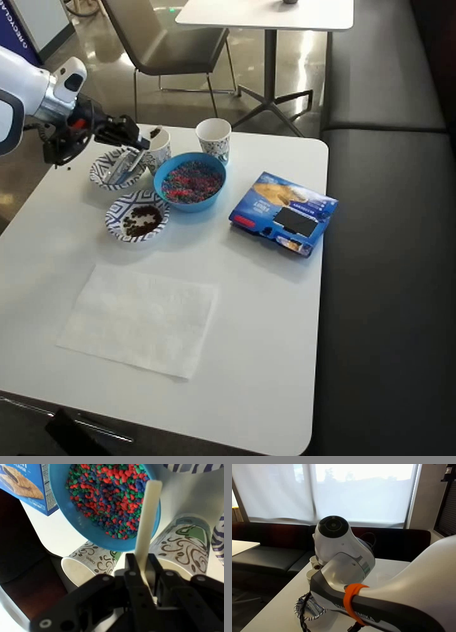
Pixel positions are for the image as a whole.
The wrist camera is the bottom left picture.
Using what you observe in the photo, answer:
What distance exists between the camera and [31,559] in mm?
1088

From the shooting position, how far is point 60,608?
3.60 inches

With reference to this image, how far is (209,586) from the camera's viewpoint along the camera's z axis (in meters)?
0.114

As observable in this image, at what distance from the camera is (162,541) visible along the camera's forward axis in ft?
0.714

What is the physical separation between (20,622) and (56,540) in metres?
1.141

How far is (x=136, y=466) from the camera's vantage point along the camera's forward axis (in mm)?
221

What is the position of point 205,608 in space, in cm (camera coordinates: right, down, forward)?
(4.3, 2.8, 8.8)

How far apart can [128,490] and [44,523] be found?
325 mm

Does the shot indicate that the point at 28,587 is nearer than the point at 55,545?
No

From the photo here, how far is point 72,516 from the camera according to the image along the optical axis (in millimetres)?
316

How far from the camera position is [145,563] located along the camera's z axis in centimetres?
16.6

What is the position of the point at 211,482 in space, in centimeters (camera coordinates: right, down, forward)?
(11.9, -7.8, 22.8)

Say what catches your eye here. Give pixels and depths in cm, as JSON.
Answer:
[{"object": "white spoon", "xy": [148, 517], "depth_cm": 14.6}]

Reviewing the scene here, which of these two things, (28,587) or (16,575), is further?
(28,587)

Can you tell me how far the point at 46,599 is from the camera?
1252 mm

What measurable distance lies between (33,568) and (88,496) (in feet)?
3.102
